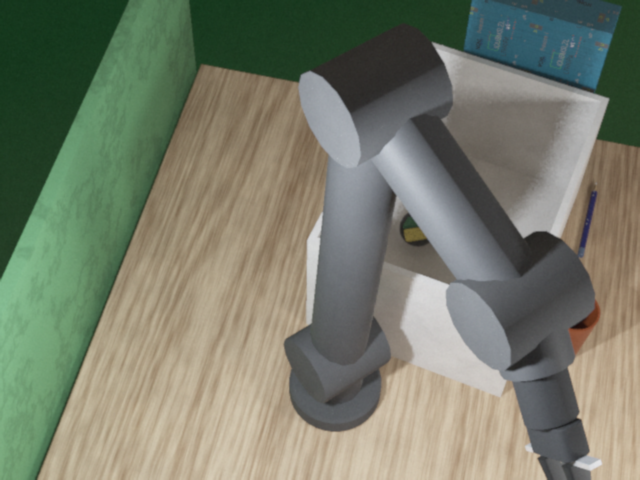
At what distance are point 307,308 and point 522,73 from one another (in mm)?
465

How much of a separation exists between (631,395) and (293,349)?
1.643 feet

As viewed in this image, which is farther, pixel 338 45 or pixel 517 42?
pixel 338 45

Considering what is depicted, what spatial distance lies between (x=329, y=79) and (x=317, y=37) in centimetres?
223.4

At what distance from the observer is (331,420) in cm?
161.4

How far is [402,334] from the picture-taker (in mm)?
1647

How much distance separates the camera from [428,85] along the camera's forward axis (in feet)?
3.517

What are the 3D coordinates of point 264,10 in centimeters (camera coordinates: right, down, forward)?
(-15.5, -64.2, 330.0)

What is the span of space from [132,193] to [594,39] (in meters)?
0.725

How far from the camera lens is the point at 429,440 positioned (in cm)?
163.6

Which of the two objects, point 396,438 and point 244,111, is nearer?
point 396,438

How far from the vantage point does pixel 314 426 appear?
1638 millimetres

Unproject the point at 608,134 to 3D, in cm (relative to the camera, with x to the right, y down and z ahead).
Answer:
(75.1, -27.4, 307.0)

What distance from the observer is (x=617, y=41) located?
3255mm

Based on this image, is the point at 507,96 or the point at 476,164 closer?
the point at 507,96

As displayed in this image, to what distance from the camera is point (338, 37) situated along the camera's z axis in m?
3.247

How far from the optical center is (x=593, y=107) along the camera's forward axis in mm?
1712

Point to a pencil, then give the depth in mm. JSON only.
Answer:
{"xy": [587, 222], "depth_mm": 1835}
